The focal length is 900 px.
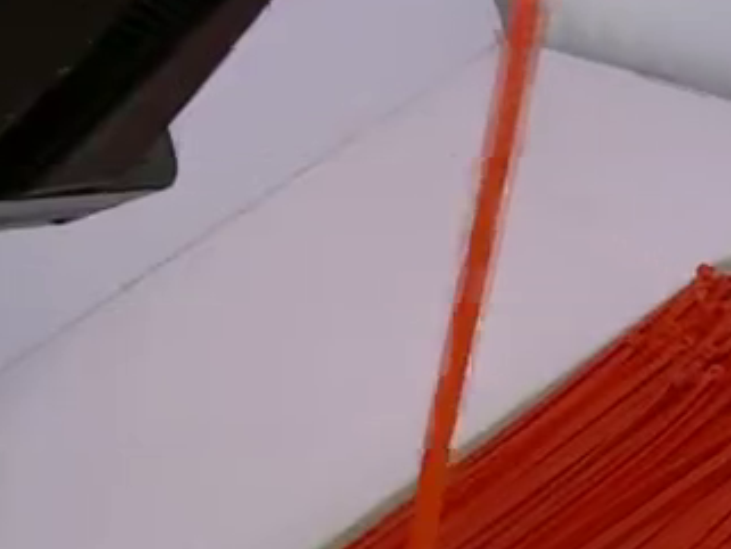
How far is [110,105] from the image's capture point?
91 mm

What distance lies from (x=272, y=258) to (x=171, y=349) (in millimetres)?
113

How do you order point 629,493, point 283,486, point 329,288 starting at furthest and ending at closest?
point 329,288
point 283,486
point 629,493

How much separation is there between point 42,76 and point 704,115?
2.152ft

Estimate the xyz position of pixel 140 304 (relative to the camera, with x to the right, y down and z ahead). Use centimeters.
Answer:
(-19.1, 2.6, 76.7)

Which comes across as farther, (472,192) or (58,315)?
(58,315)

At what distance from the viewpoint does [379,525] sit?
46.4cm

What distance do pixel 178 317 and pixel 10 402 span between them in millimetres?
156

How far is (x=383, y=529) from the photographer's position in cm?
46.0

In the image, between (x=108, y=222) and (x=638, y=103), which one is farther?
(x=108, y=222)

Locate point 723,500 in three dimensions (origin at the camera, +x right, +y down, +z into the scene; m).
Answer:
(0.163, 0.102, 0.393)

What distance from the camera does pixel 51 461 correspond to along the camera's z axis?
2.089 feet

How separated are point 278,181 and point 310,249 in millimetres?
130

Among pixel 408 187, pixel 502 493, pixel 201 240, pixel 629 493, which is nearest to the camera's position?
pixel 629 493

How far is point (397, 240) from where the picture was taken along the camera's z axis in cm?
68.7

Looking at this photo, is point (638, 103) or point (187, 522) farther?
point (638, 103)

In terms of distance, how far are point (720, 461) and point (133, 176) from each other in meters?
0.367

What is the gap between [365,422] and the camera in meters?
0.540

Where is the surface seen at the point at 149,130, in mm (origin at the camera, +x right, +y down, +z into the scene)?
(-24, -16, 103)

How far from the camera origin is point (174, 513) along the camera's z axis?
0.542 m

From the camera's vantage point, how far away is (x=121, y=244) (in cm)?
78.5

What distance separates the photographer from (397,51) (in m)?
0.844

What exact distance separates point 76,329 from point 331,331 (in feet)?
0.883
